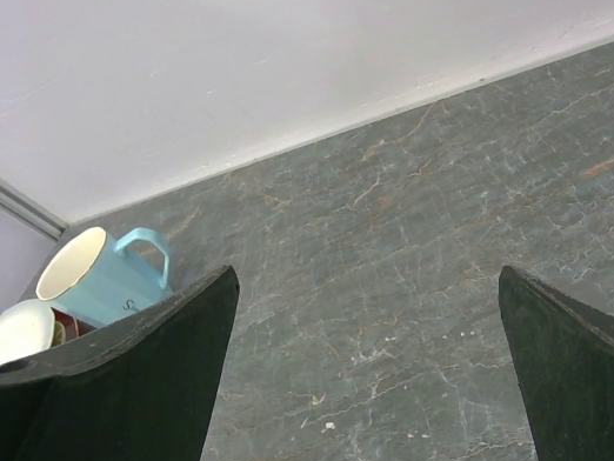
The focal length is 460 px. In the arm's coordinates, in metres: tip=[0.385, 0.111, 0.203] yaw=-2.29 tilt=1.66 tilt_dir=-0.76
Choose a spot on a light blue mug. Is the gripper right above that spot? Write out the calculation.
Light blue mug: at (100, 282)
Where the gripper would land: (513, 456)
Gap right in the picture ≈ -0.323 m
Gap up in the picture ≈ 0.169 m
Picture right, in the arm's axes = (cos(yaw), sin(yaw)) = (cos(-2.29), sin(-2.29)) = (-0.659, -0.752)
Picture up, in the arm's axes = (-sin(yaw), cos(yaw)) = (0.752, -0.659)
Move = gap right × picture right + gap up × picture up = -0.323 × (-0.659, -0.752) + 0.169 × (0.752, -0.659) = (0.340, 0.132) m
New position = tip + move = (0.385, 0.111) + (0.340, 0.132) = (0.725, 0.243) m
Length of the move = √(0.340² + 0.132²) = 0.365 m
Lined up (within 0.02 m)? 0.365 ≥ 0.02, so no
